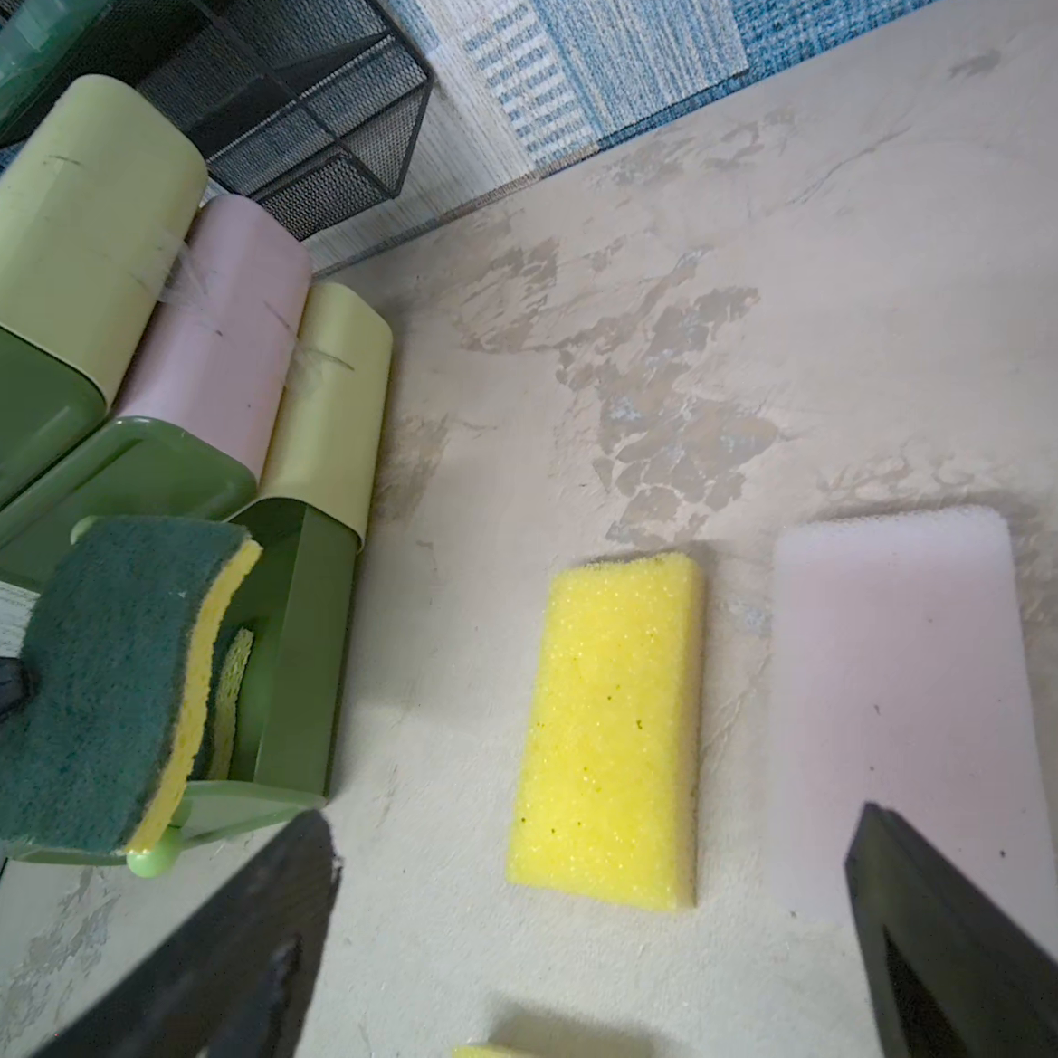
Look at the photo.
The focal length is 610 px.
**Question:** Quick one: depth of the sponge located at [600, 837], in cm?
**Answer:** 21.5 cm.

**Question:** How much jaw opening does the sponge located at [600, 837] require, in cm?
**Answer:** 6.8 cm.

